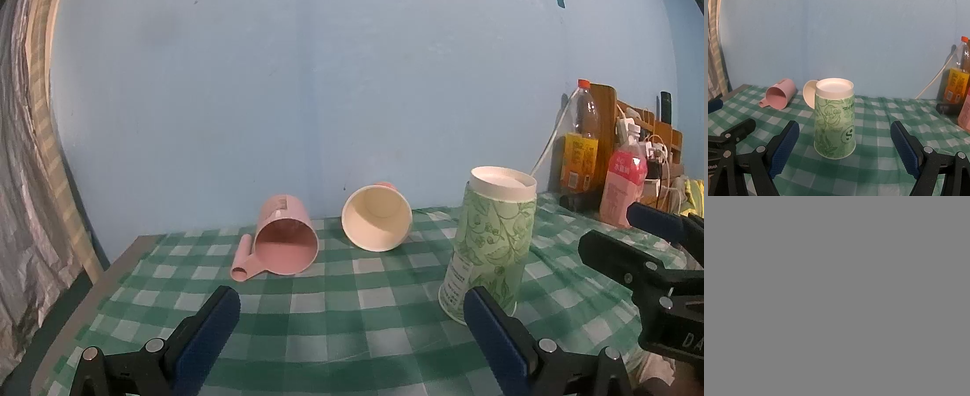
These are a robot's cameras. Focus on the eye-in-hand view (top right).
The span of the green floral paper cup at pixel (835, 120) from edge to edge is 6.4 centimeters.
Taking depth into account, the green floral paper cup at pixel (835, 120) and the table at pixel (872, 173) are 11.6 centimeters apart.
